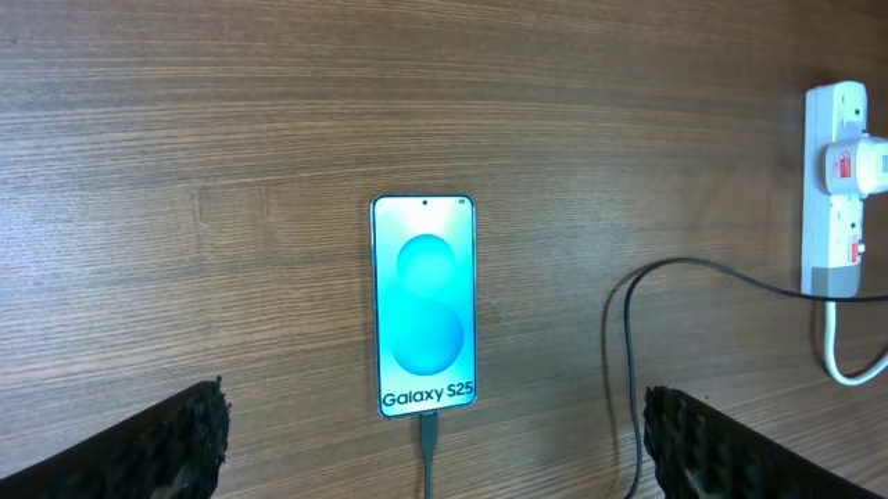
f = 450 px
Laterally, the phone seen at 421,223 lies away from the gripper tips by 1.5 centimetres left.
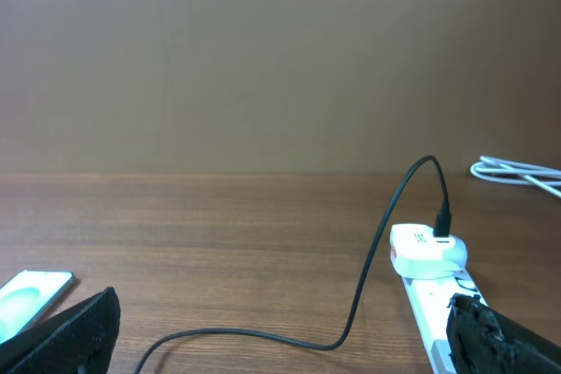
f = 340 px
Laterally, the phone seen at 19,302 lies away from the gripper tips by 26.8 centimetres left.
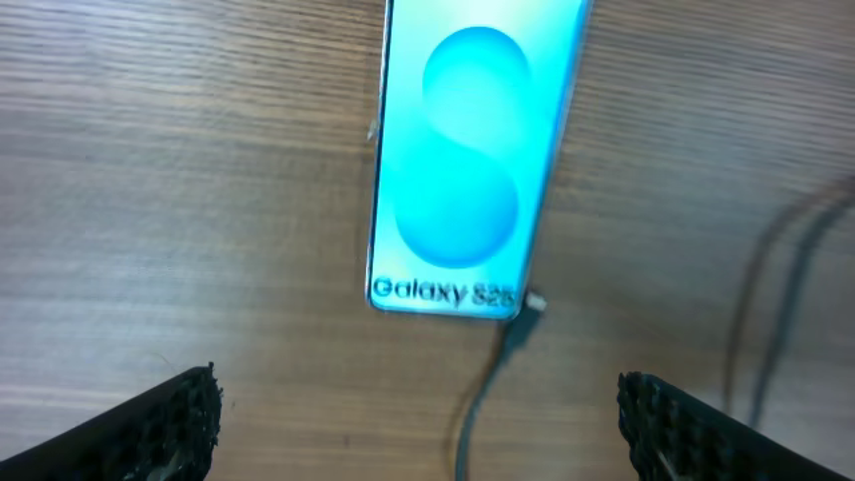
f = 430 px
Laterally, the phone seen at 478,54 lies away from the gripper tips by 1.9 centimetres right.
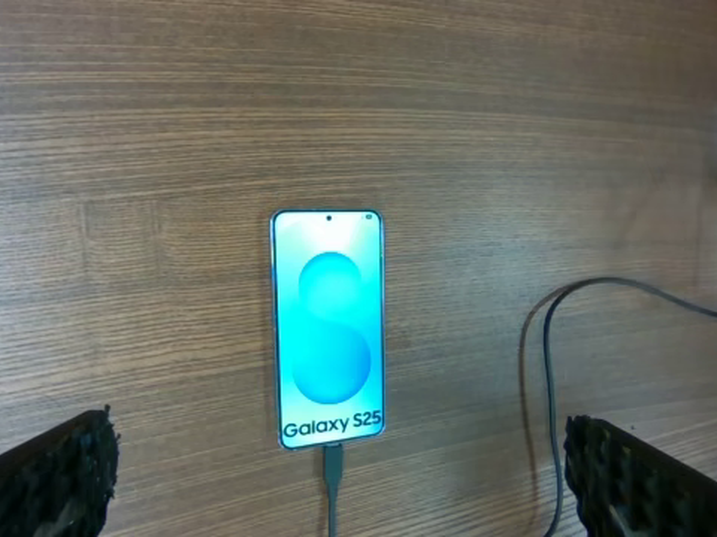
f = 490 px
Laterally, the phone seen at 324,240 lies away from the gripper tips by 1.5 centimetres left.
